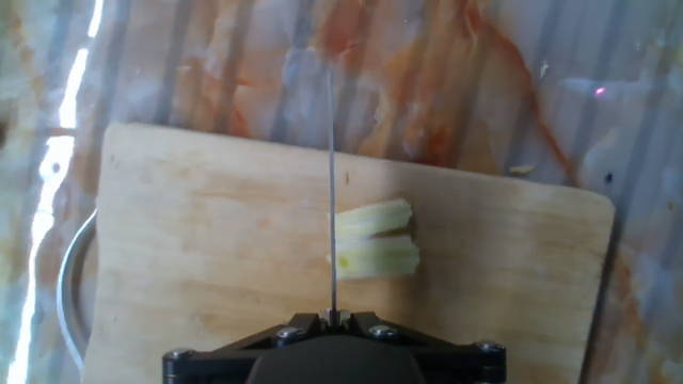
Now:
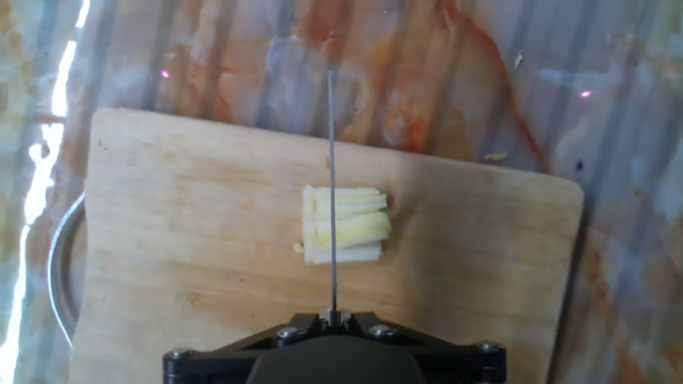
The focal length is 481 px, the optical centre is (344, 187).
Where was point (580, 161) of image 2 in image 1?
[609, 173]
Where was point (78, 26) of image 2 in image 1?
[90, 35]
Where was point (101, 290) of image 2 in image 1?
[114, 311]
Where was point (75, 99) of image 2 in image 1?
[86, 114]
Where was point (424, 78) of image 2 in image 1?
[445, 88]
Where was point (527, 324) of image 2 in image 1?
[556, 344]
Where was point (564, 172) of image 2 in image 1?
[592, 184]
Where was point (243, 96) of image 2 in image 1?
[259, 109]
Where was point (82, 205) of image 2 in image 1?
[94, 222]
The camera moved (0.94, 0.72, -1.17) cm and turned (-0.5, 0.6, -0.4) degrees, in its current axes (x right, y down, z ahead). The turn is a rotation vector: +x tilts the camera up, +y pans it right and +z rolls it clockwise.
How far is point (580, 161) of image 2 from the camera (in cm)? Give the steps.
Match in image 1: (609, 173)
Lens distortion: small
Corrected for the turn = (609, 173) rotated by (0.5, -0.6, 0.4) degrees = (603, 171)
Parallax in x = 603 - 580 = 23 px
Pixels from centre = 603 - 344 = 259 px
Depth = (focal length · move right - pixels from centre · move ahead) / parallax = (481 · 0.94 - 259 · (-1.17)) / 23 = (452.14 - (-303.03)) / 23 = 755.17 / 23 = 32.8 cm
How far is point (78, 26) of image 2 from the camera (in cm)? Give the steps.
Match in image 1: (90, 35)
Lens distortion: small
Corrected for the turn = (90, 35) rotated by (0.5, -0.6, 0.4) degrees = (84, 28)
Parallax in x = 84 - 78 = 6 px, too small to triangulate
Depth ≈ 33.4 cm
